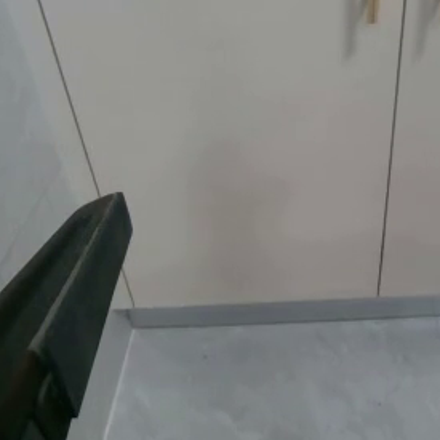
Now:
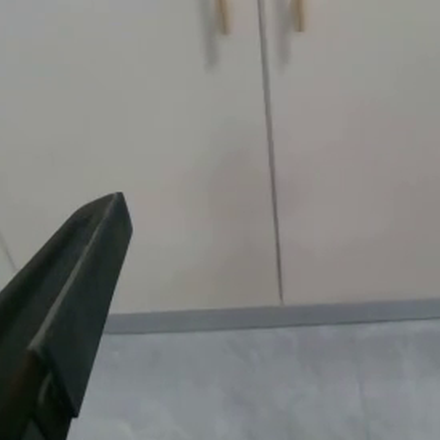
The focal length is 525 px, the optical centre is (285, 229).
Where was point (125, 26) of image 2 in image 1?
[270, 13]
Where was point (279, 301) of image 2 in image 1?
[376, 293]
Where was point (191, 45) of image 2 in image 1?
[332, 33]
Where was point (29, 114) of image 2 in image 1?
[159, 101]
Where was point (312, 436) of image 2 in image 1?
[413, 426]
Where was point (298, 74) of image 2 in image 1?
[432, 64]
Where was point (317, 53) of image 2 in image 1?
out of view
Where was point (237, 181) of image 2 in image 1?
[355, 171]
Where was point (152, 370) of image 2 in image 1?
[243, 361]
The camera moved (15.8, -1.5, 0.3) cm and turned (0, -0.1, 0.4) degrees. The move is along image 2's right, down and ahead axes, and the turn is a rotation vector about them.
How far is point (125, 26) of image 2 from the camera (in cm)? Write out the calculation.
In image 1: (270, 13)
Lens distortion: small
Without the rotation = (270, 13) rotated by (0, 0.1, -0.4) degrees = (269, 13)
Shift in x = 269 - 125 = 144 px
Pixels from centre = 269 - 285 = -16 px
Depth = (focal length × move right - pixels from centre × move ahead) / shift = (525 × 15.8 - (-16) × 0.3) / 144 = (8295 - (-4.8)) / 144 = 8299.8 / 144 = 57.6 cm
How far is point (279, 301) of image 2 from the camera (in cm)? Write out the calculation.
In image 1: (376, 293)
Lens distortion: small
Without the rotation = (376, 293) rotated by (0, 0.1, -0.4) degrees = (377, 292)
Shift in x = 377 - 279 = 98 px
Pixels from centre = 377 - 285 = 92 px
Depth = (focal length × move right - pixels from centre × move ahead) / shift = (525 × 15.8 - 92 × 0.3) / 98 = (8295 - 27.6) / 98 = 8267.4 / 98 = 84.4 cm
